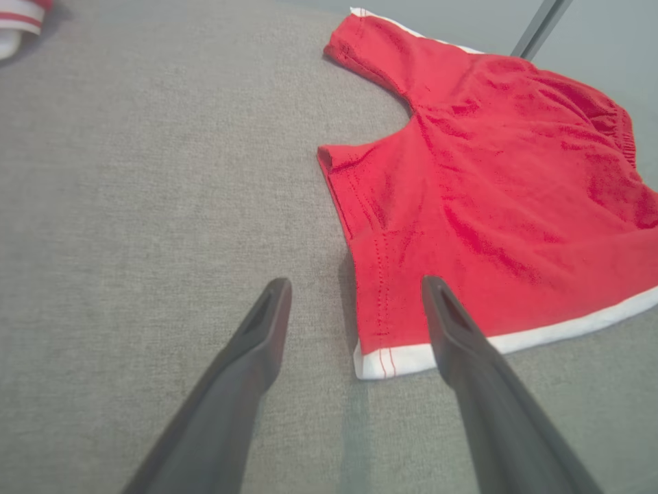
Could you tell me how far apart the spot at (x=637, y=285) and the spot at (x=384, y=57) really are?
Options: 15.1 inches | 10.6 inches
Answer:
10.6 inches
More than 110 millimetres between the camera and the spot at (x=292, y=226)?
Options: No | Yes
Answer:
Yes
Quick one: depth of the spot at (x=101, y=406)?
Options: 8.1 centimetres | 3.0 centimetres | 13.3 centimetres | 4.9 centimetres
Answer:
13.3 centimetres
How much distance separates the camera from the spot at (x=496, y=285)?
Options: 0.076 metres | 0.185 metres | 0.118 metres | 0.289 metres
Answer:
0.185 metres
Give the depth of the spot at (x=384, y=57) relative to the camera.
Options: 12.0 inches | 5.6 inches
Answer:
12.0 inches
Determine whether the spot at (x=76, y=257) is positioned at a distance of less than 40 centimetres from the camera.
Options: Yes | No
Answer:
Yes
